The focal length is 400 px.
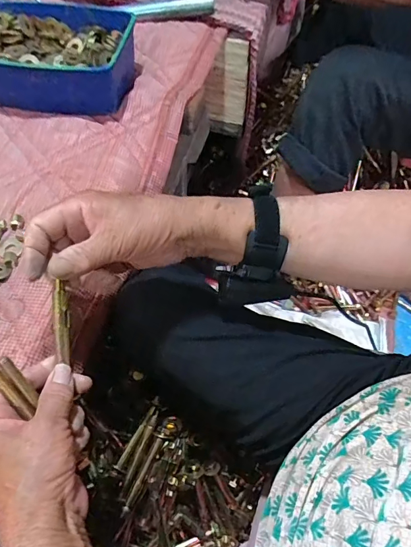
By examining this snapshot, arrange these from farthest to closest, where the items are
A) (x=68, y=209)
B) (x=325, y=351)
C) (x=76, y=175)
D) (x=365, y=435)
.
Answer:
(x=76, y=175) > (x=325, y=351) > (x=68, y=209) > (x=365, y=435)

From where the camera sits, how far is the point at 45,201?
1.529ft

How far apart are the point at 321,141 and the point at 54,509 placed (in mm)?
677

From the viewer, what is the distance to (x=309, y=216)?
13.55 inches

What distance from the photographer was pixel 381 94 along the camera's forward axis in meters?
0.703

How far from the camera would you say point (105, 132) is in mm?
539

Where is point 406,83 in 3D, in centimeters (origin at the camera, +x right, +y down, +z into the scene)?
(34.5, -31.5, 71.6)

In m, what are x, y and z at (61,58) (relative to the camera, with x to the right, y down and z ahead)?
(-0.179, -0.264, 0.564)

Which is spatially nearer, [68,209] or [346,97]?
[68,209]

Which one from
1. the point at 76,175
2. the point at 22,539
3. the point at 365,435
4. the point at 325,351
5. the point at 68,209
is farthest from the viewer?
the point at 76,175

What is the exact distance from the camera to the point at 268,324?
0.421m

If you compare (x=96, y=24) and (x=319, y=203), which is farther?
(x=96, y=24)

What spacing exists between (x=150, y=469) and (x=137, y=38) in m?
0.621

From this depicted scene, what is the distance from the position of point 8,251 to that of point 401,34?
0.910 m

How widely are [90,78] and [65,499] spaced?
47.1 centimetres

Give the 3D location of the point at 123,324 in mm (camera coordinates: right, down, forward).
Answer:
(-88, 59, 432)

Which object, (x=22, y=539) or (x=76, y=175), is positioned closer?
(x=22, y=539)

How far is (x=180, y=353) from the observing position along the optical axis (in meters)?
0.405

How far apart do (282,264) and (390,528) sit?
0.726 ft

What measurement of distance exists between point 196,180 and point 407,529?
105.7 centimetres

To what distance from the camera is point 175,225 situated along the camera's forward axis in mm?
333

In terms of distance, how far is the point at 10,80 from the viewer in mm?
538

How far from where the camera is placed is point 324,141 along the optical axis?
0.717m
